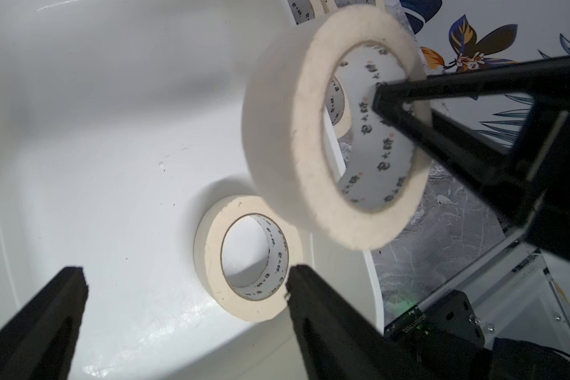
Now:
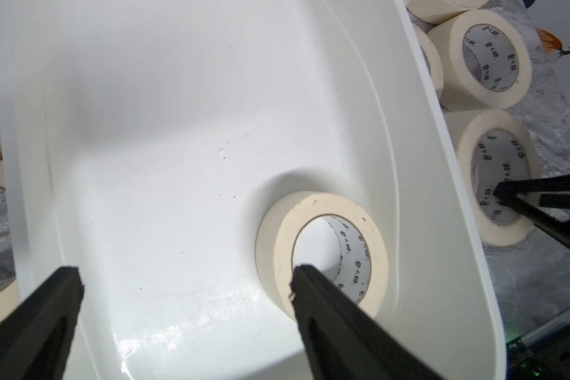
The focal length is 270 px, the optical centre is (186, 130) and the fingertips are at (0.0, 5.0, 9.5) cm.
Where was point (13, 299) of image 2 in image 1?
out of view
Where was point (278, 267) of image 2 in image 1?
[209, 263]
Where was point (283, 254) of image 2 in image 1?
[213, 251]
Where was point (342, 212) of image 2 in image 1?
[263, 210]
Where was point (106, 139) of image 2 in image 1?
[51, 157]
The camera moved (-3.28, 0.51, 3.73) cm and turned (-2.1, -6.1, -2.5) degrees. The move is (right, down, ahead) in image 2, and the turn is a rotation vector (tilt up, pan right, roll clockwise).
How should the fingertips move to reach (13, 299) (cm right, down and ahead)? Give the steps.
In image 1: out of view, so can't triangulate
Estimated depth ≈ 20.0 cm
Right of the camera ≈ -12.9 cm
Down from the camera ≈ 11.8 cm
From the fingertips = (right, down, depth) − fingertips = (-12.9, 11.8, 20.0) − (0.0, 5.0, 9.5) = (-12.9, 6.8, 10.5) cm
Is that point where the fingertips would close? no
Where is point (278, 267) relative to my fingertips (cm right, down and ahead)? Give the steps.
In image 1: (209, 263)
Lens distortion: small
Without the rotation = (209, 263) rotated by (2.1, 6.1, 2.5) degrees = (232, 254)
Parallax in x = 232 − 278 = -46 px
Pixels from centre = 232 − 186 = 46 px
Depth = (focal length × move right − pixels from centre × move ahead) / parallax = (270 × (-3.28) − 46 × 3.73) / (-46) = (-885.6 − 171.58) / (-46) = -1057.18 / (-46) = 23.0 cm
Right of the camera ≈ 7.9 cm
Down from the camera ≈ 11.0 cm
From the fingertips = (right, down, depth) − fingertips = (7.9, 11.0, 23.0) − (0.0, 5.0, 9.5) = (7.9, 6.0, 13.5) cm
Is that point where the fingertips would close? no
